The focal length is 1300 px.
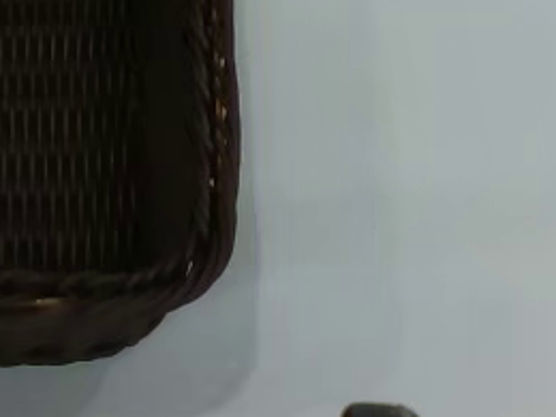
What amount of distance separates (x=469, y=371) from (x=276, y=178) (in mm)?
113

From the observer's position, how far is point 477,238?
53.4 centimetres

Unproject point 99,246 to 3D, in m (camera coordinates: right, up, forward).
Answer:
(-0.072, -0.016, 0.524)

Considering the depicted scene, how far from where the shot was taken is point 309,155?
0.553m

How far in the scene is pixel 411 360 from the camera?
505 mm

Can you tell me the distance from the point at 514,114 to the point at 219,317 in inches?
6.33

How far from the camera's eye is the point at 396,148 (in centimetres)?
55.6

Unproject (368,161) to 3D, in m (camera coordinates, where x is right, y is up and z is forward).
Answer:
(0.039, 0.020, 0.552)

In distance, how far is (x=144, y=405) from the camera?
1.617 ft

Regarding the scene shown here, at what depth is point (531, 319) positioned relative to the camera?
0.516 m

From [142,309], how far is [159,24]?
16.8 centimetres

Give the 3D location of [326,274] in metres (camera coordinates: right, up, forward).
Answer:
(0.019, -0.027, 0.523)

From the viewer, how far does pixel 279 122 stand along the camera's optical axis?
56.1 cm

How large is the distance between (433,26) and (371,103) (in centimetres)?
5.3

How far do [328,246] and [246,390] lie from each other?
71mm

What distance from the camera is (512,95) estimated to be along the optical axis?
57.3cm

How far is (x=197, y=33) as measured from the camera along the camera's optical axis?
1.564ft
